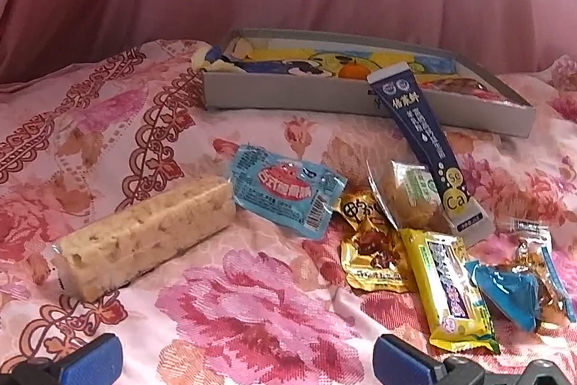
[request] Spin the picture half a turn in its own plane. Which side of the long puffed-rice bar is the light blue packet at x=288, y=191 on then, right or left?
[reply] left
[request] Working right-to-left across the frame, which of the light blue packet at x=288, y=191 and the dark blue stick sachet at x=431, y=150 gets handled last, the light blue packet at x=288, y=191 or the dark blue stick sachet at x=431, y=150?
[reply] the light blue packet
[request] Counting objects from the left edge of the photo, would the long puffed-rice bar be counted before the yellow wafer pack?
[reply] yes
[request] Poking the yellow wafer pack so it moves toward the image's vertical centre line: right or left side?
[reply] right
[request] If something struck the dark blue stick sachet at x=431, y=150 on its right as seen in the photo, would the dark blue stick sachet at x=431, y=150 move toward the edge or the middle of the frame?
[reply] the middle
